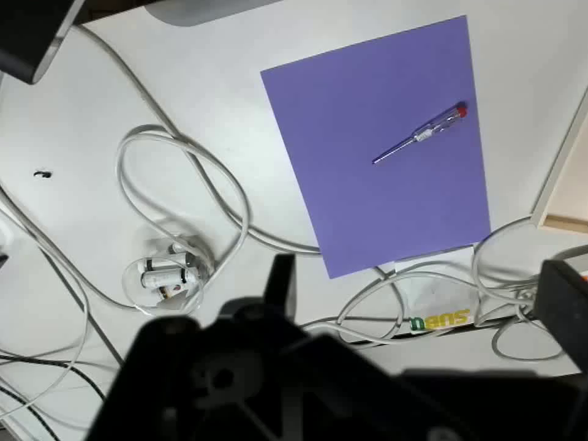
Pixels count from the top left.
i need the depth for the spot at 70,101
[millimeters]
about 626 mm

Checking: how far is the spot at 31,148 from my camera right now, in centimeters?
about 66.7 cm

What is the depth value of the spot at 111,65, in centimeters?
about 59.3 cm

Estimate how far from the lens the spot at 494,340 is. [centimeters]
about 75.6 cm

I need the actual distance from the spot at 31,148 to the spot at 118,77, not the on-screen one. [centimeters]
about 17.8 cm

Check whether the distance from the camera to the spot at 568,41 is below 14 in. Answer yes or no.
no

